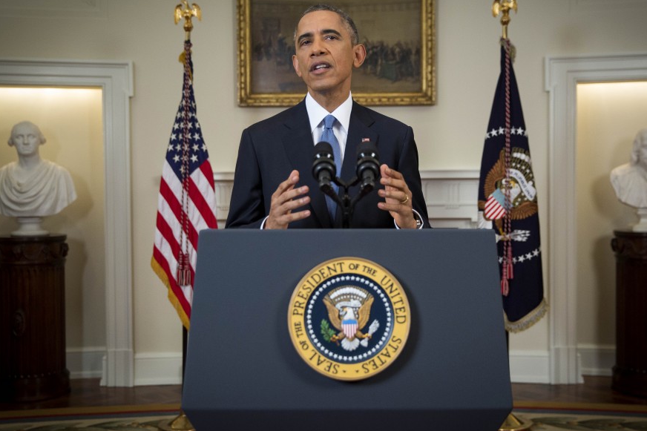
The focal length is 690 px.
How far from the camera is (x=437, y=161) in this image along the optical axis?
5.34 meters

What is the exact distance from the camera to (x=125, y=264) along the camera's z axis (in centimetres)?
535

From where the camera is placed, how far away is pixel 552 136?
525cm

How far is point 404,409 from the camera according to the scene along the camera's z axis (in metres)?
1.31

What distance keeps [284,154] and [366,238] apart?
2.47 ft

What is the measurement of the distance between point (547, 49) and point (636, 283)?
1.86m

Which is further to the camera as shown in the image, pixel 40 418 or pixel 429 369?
pixel 40 418

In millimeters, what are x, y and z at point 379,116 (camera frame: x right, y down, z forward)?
(174, -307, 2152)

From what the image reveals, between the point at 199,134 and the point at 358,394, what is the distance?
11.6ft

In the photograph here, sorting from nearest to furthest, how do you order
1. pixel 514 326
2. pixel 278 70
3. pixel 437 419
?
1. pixel 437 419
2. pixel 514 326
3. pixel 278 70

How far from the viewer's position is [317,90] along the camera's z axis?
2020mm

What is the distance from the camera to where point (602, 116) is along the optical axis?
18.5ft

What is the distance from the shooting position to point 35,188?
5.01m

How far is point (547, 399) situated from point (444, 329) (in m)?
3.89

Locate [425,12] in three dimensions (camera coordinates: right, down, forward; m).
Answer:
(0.77, -1.53, 5.23)

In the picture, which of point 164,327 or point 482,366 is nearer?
point 482,366

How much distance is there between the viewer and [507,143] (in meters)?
4.41

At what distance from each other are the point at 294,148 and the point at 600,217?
4.34 metres

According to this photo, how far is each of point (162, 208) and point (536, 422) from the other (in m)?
2.73

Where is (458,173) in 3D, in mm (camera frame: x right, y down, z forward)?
(1011, -318, 5189)

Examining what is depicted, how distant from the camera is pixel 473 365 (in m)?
1.33

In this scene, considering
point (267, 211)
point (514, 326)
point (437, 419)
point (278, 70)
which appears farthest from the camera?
point (278, 70)
